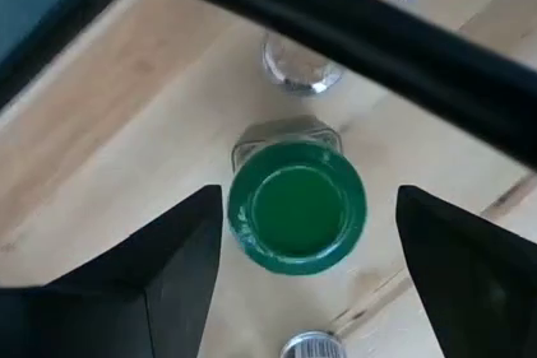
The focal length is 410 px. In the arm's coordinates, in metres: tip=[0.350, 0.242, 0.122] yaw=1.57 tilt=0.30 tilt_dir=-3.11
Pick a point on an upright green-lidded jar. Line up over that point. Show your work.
Upright green-lidded jar: at (297, 207)
Going straight down, the gripper lands at: (307, 191)
Error right in the picture ≈ -0.003 m
Error up in the picture ≈ -0.005 m
Picture right, in the arm's axes = (cos(yaw), sin(yaw)) = (cos(1.57), sin(1.57)) = (0.001, 1.000)
Picture up, in the arm's axes = (-sin(yaw), cos(yaw)) = (-1.000, 0.001)
Move = error right × picture right + error up × picture up = -0.003 × (0.001, 1.000) + (-0.005) × (-1.000, 0.001) = (0.005, -0.003) m
Goal = tip + move = (0.350, 0.242) + (0.005, -0.003) = (0.355, 0.239) m
Distance to move = √(0.005² + (-0.003)²) = 0.006 m
Lined up before the move (within 0.02 m)? 0.006 < 0.02, so yes
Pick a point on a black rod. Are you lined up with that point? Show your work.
Black rod: at (367, 28)
Going straight down, the gripper lands at: (307, 191)
Error right in the picture ≈ 0.001 m
Error up in the picture ≈ 0.033 m
Picture right, in the arm's axes = (cos(yaw), sin(yaw)) = (cos(1.57), sin(1.57)) = (0.001, 1.000)
Picture up, in the arm's axes = (-sin(yaw), cos(yaw)) = (-1.000, 0.001)
Move = error right × picture right + error up × picture up = 0.001 × (0.001, 1.000) + 0.033 × (-1.000, 0.001) = (-0.033, 0.001) m
Goal = tip + move = (0.350, 0.242) + (-0.033, 0.001) = (0.317, 0.243) m
Distance to move = √((-0.033)² + 0.001²) = 0.033 m
Lined up (within 0.02 m)? 0.033 ≥ 0.02, so no
